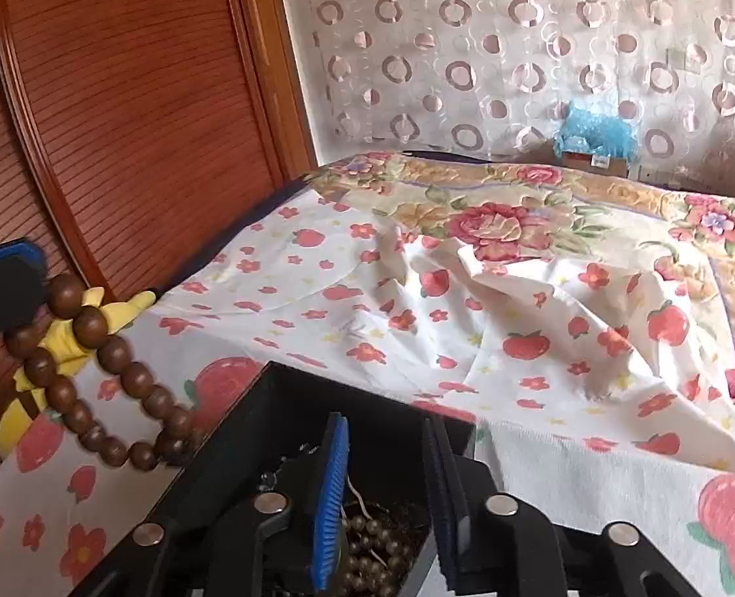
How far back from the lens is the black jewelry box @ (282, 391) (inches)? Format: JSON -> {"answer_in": 9.1}
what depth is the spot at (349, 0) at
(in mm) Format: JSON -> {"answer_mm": 1594}
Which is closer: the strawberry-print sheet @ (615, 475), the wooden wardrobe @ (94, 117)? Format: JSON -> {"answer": "strawberry-print sheet"}
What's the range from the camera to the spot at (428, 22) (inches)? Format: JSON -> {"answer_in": 60.5}
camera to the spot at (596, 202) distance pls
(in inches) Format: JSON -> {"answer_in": 37.8}
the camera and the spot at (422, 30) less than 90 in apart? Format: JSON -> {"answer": true}
